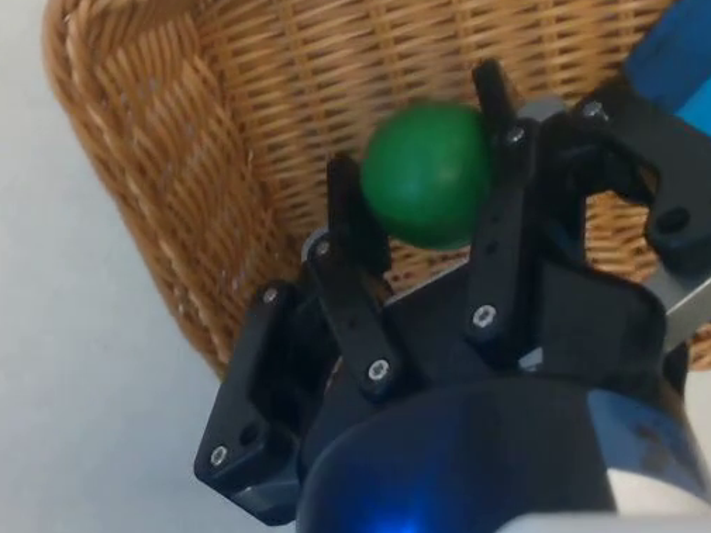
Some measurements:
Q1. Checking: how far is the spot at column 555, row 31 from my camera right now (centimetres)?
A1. Roughly 28.1 cm from the viewpoint.

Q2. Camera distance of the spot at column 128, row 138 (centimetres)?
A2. It's 26.3 cm away.

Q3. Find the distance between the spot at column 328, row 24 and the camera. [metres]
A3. It's roughly 0.282 m from the lens.

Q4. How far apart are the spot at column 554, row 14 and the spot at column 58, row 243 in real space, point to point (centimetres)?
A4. Estimated: 22.2 cm.

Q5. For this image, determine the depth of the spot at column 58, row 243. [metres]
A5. 0.365 m.

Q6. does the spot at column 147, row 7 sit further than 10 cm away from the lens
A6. Yep.

